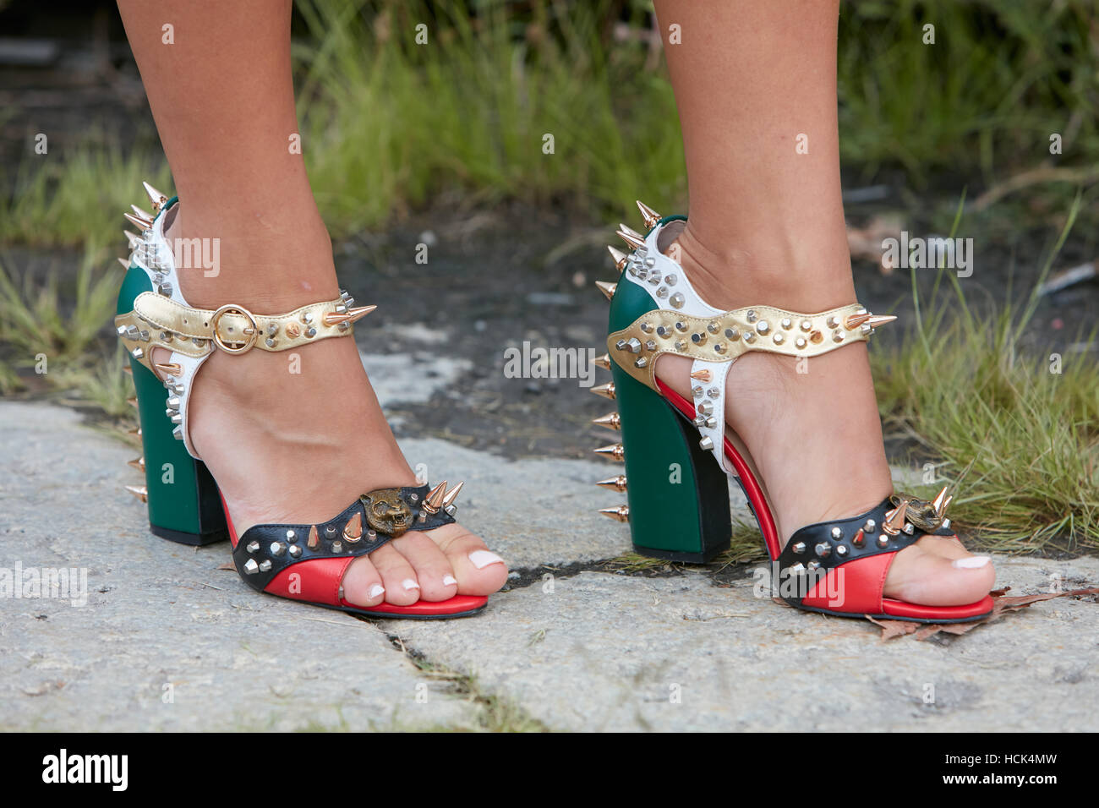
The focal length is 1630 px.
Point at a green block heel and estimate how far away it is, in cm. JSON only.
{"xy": [665, 464], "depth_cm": 79.9}
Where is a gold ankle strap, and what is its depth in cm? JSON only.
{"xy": [736, 335], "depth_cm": 76.2}
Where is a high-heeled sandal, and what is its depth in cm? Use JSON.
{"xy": [190, 479], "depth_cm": 81.0}
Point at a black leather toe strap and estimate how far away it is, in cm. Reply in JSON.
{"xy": [336, 533], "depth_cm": 75.1}
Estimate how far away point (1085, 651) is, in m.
0.693
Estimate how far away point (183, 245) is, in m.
0.778
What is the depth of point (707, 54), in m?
0.738
